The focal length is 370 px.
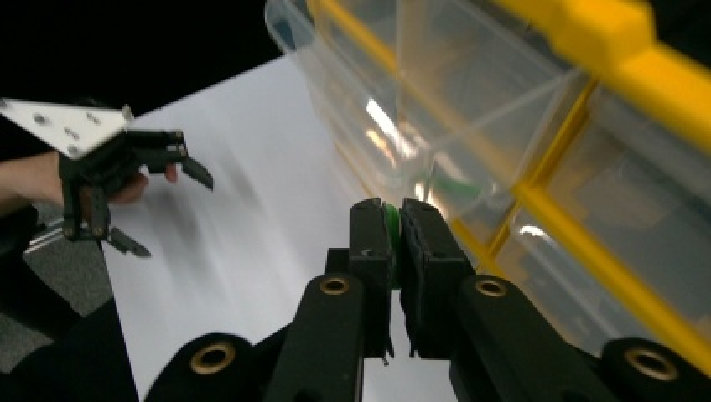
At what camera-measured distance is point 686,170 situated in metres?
0.116

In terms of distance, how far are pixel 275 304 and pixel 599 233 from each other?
12.47 inches

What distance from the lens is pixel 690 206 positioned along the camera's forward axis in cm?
13.2

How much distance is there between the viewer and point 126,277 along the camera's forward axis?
429mm

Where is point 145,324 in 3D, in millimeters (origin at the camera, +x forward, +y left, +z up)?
(398, 231, -136)

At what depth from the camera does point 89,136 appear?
31.8cm

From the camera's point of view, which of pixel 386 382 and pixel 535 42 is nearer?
pixel 535 42

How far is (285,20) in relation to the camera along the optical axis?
0.171m

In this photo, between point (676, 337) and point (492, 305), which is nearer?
point (492, 305)

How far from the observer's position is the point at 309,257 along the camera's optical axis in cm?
42.1

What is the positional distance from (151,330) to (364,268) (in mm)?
410

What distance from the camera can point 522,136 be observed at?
153 mm

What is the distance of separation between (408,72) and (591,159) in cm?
13.0

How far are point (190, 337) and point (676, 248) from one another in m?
0.409

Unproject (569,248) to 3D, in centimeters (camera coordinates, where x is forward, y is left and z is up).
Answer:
(18.6, -11.0, -2.5)

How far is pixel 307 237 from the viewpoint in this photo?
1.427 ft

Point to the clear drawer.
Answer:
(403, 76)

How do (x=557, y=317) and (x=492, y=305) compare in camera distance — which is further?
(x=557, y=317)
